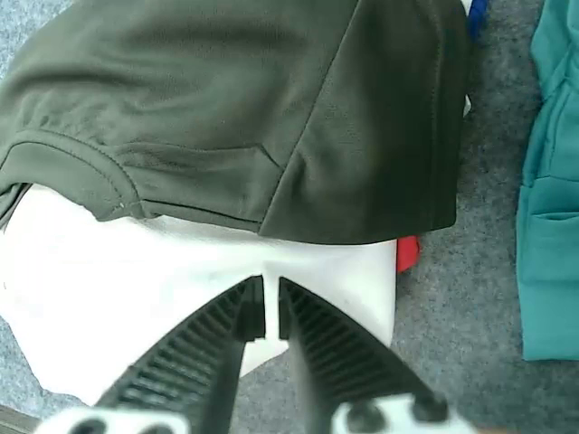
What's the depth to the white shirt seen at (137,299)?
The white shirt seen at (137,299) sits 171 mm from the camera.
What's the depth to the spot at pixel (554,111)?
The spot at pixel (554,111) sits 210 mm from the camera.
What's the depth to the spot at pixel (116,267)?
The spot at pixel (116,267) sits 172 mm from the camera.
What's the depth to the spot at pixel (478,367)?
The spot at pixel (478,367) sits 244 mm from the camera.
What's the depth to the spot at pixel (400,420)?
The spot at pixel (400,420) sits 73 mm from the camera.
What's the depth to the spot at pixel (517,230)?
The spot at pixel (517,230) sits 234 mm from the camera.
